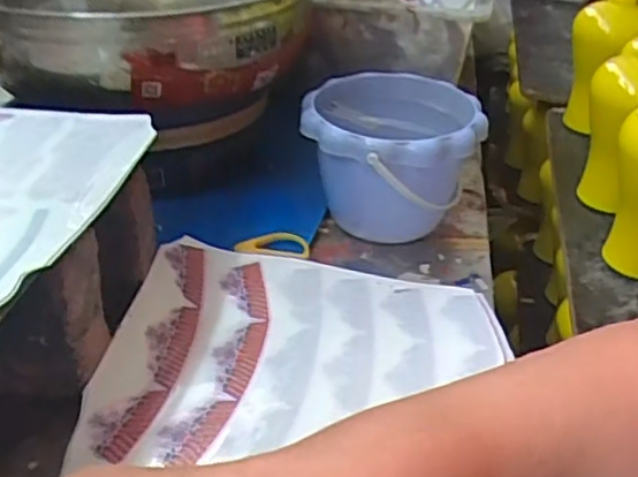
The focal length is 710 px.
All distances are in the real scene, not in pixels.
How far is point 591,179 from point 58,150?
632 mm

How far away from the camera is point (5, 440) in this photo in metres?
0.45

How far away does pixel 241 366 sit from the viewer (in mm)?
505

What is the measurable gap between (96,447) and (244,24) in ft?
1.10

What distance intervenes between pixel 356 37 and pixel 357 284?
14.14 inches

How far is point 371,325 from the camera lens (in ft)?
1.79

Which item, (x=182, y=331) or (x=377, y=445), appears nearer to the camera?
(x=377, y=445)

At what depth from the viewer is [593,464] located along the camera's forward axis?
29.4 centimetres

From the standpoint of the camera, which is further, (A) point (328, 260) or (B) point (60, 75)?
(A) point (328, 260)

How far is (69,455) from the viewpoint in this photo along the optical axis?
1.418 ft

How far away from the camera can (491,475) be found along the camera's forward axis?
0.876 feet

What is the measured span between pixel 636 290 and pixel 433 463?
21.86 inches

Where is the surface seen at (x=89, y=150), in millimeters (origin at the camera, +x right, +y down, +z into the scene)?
(-151, -58, 472)

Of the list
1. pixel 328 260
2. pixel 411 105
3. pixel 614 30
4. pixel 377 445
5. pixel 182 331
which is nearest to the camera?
pixel 377 445

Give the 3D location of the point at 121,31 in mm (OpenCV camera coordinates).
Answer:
(-143, -150, 520)

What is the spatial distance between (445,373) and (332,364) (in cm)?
8.2

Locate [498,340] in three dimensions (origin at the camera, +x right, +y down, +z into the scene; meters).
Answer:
(0.135, 0.077, 0.538)

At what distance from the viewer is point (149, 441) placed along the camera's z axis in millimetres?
446

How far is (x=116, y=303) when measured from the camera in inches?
19.67

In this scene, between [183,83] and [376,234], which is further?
[376,234]

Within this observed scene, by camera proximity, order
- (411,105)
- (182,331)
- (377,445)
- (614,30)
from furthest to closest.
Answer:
(614,30)
(411,105)
(182,331)
(377,445)

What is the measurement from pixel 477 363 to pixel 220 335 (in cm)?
19.0

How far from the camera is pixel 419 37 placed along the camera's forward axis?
0.80 m
